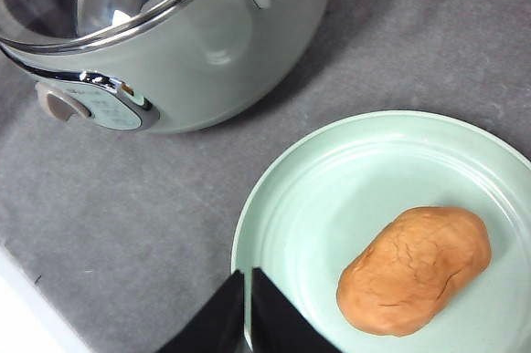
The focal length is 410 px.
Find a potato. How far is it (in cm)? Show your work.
Location: (414, 270)
Endpoints: (353, 326), (471, 213)
Size in the image = sqrt((471 - 353)**2 + (326 - 213)**2) = 163 px
True size ~ 8.8 cm
Distance from the camera = focal length * true size / size in the image = 410 * 8.8 / 163 = 22.1 cm
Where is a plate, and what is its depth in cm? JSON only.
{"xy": [312, 203], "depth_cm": 29.6}
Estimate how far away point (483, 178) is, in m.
0.261
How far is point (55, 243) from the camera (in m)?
0.366
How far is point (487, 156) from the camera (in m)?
0.255
